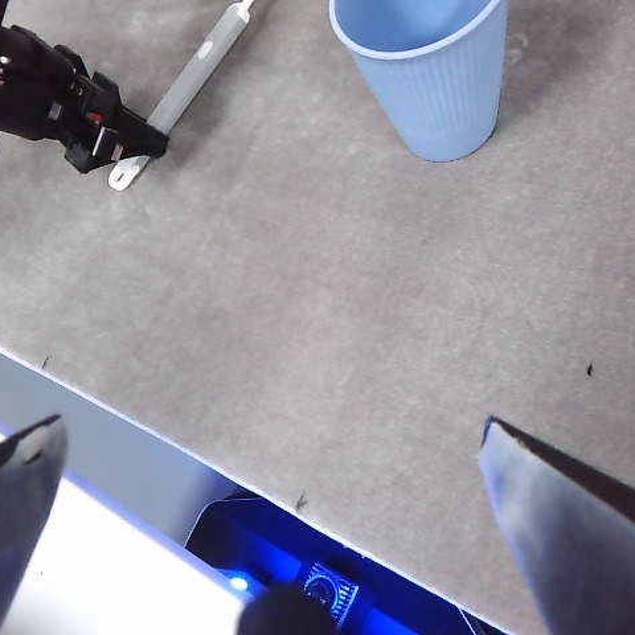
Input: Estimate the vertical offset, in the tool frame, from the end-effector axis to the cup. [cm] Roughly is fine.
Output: Move 8 cm up.
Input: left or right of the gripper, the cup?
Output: The answer is right.
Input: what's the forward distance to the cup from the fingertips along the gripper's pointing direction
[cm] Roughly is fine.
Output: 17 cm from the fingertips.
